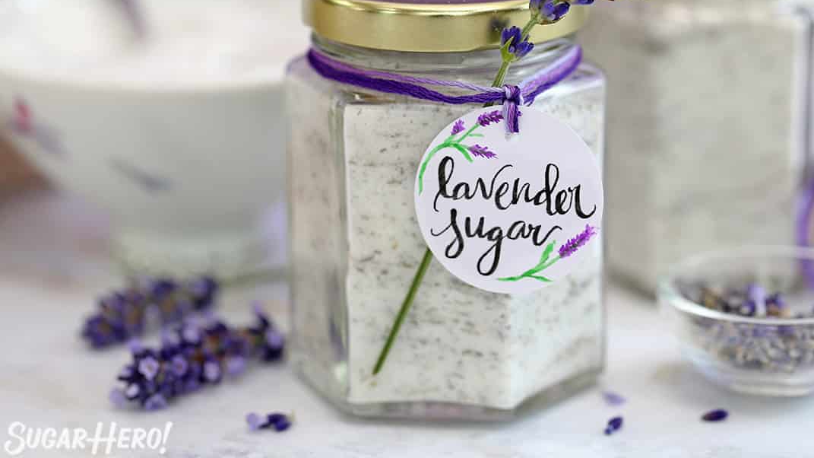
Q: What distance is the small glass bowl at (770, 335) from the camera at, in inches?
A: ~17.7 inches
Q: What's the straight distance from the round paper gift tag at (510, 201) over to the spot at (349, 291), in inches?
A: ~1.8 inches
Q: Range to the round paper gift tag at (510, 201), in inches?
A: ~16.8 inches
Q: From where this photo was taken, how far away is the spot at (403, 227), in inches?
A: ~17.0 inches
Q: Which sits closer to the camera, the purple twine tied around jar at (433, 95) or the spot at (594, 44), in this frame?
A: the purple twine tied around jar at (433, 95)
Q: Determine whether the spot at (811, 17) is positioned farther from the camera than the spot at (349, 291).
A: yes
Q: What distance is there between the purple twine tied around jar at (433, 95) and the small glass bowl at (770, 335), in inches?
A: ~4.0 inches
